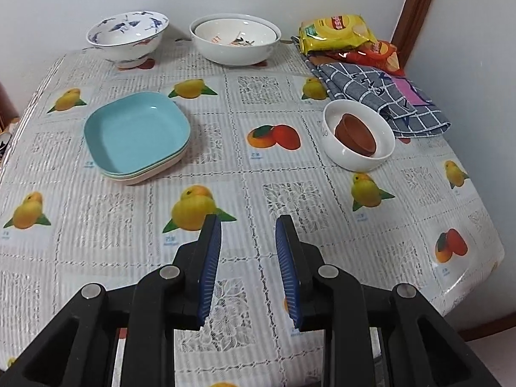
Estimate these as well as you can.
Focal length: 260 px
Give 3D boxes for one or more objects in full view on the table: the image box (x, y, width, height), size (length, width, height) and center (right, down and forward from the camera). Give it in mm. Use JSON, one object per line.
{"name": "white bowl", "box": [101, 147, 85, 39], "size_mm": [112, 24, 26], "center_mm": [-143, -20, 313]}

